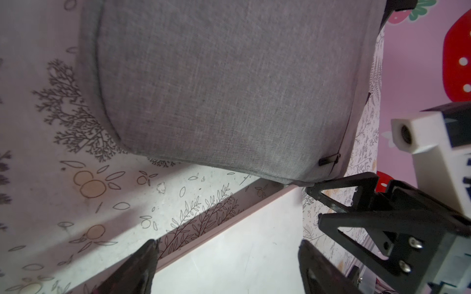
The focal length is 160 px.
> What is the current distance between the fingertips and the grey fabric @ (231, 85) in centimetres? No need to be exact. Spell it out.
Nine centimetres.
